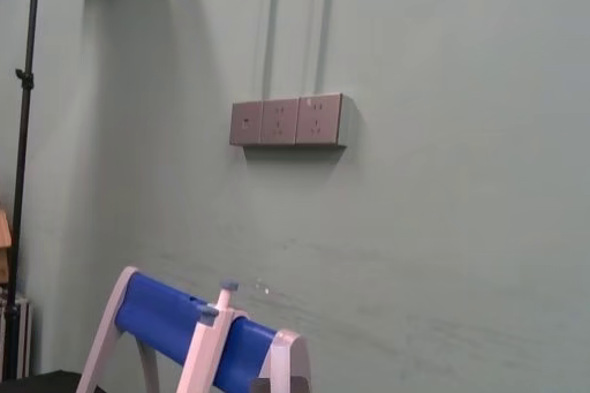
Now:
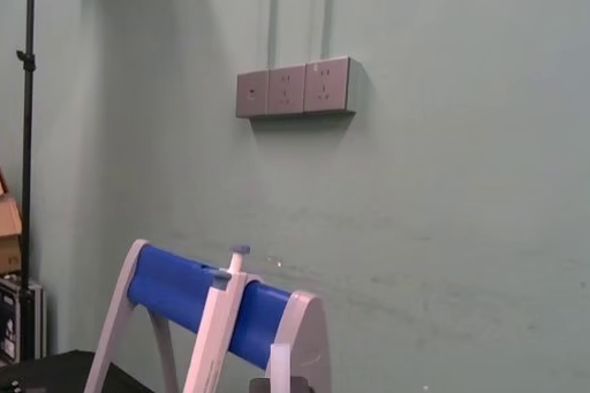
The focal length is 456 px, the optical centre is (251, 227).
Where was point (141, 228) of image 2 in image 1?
[130, 248]
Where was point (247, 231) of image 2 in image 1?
[236, 256]
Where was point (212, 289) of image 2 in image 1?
[199, 325]
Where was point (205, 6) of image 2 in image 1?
[204, 34]
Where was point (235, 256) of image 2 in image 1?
[223, 292]
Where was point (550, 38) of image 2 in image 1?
[532, 88]
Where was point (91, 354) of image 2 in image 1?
[76, 376]
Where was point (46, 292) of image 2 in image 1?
[32, 306]
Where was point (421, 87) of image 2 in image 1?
[410, 126]
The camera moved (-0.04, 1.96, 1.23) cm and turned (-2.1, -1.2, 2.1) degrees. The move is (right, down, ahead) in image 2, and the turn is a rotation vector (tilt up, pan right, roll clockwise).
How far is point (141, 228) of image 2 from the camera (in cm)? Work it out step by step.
Same point in image 1: (130, 248)
Lens distortion: small
Without the rotation = (130, 248) rotated by (2.1, 1.2, -2.1) degrees = (141, 235)
Parallax in y = 235 - 228 = 7 px, too small to triangulate
Depth by eye ≈ 123.8 cm
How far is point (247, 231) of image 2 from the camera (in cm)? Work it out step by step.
Same point in image 1: (236, 256)
Lens distortion: small
Without the rotation = (236, 256) rotated by (2.1, 1.2, -2.1) degrees = (246, 240)
Parallax in y = 240 - 231 = 9 px, too small to triangulate
Depth by eye ≈ 95.7 cm
